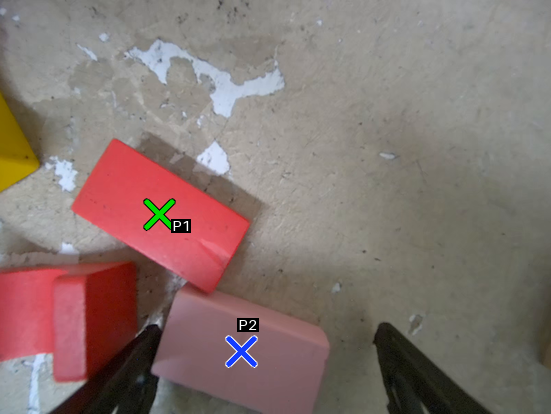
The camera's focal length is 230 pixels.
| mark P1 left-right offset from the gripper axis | 1.6 inches left. |
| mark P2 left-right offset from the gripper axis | 0.3 inches left. |
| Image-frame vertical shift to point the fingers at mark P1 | Up. |
